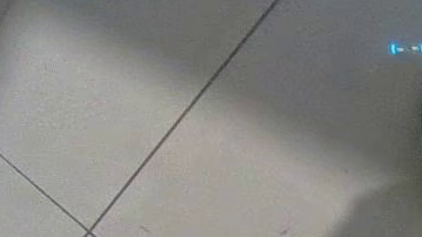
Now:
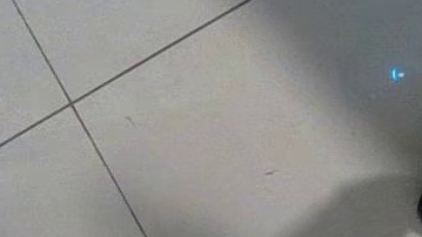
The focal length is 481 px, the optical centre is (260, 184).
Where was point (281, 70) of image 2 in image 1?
[257, 138]
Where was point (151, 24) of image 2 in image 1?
[130, 140]
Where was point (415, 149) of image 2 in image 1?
[407, 163]
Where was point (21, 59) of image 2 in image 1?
[35, 209]
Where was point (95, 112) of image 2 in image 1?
[112, 231]
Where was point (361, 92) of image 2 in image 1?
[336, 130]
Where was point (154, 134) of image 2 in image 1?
[169, 233]
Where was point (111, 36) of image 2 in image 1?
[101, 163]
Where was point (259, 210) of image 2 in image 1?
out of view
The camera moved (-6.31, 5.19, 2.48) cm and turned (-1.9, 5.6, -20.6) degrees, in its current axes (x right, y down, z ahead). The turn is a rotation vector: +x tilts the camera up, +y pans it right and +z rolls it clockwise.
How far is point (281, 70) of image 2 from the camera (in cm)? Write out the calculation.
Same point in image 1: (257, 138)
Lens distortion: small
Without the rotation = (257, 138) rotated by (1.9, -5.6, 20.6) degrees = (230, 115)
Shift in x = 230 - 281 = -51 px
Pixels from centre = 230 - 260 = -30 px
Depth = (focal length · move right - pixels from centre · move ahead) / shift = (481 · (-6.31) - (-30) · 2.48) / (-51) = (-3035.11 - (-74.4)) / (-51) = -2960.71 / (-51) = 58.1 cm
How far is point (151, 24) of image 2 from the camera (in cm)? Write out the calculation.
Same point in image 1: (130, 140)
Lens distortion: small
Without the rotation = (130, 140) rotated by (1.9, -5.6, 20.6) degrees = (106, 70)
Shift in y = 70 - 24 = 46 px
Pixels from centre = 70 - 184 = -114 px
Depth = (focal length · move down - pixels from centre · move ahead) / shift = (481 · 5.19 - (-114) · 2.48) / 46 = (2496.39 - (-282.72)) / 46 = 2779.11 / 46 = 60.4 cm
